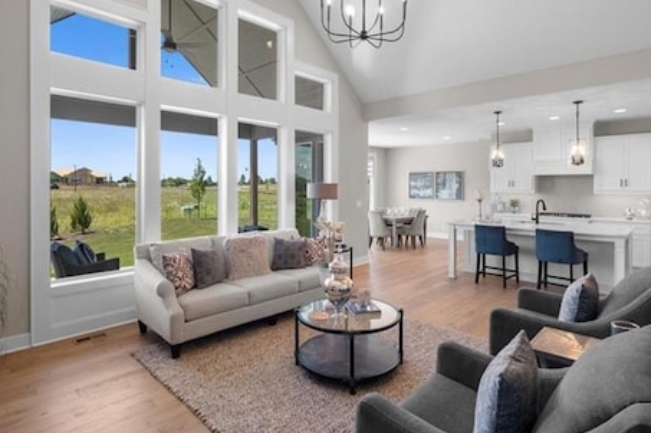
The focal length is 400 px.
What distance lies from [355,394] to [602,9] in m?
4.48

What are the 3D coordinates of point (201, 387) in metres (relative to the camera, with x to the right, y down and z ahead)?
(-0.86, 1.18, 2.88)

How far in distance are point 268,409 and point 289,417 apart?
0.56 feet

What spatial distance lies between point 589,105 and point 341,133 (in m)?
3.77

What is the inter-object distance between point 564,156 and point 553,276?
2.88m

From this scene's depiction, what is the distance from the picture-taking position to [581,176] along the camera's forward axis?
25.6ft

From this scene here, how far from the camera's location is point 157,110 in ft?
14.1

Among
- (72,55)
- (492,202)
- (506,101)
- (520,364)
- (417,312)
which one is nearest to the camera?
(520,364)

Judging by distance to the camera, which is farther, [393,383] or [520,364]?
[393,383]

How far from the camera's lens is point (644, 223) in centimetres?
605

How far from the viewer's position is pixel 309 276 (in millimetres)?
4432

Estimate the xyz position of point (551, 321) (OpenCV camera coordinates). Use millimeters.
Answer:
(1357, 624, 2444)

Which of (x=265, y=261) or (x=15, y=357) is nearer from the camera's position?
(x=15, y=357)

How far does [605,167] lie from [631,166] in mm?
385

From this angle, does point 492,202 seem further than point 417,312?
Yes

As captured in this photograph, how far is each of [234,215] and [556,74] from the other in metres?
4.43

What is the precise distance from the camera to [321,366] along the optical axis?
304cm

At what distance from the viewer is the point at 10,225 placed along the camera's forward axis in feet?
11.4

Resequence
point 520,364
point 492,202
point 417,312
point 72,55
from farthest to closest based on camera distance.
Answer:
point 492,202, point 417,312, point 72,55, point 520,364

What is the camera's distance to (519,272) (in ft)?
19.7

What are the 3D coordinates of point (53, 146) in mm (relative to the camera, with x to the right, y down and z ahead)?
(-2585, -679, 3802)

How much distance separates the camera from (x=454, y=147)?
34.1ft

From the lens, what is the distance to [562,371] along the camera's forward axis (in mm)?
1811
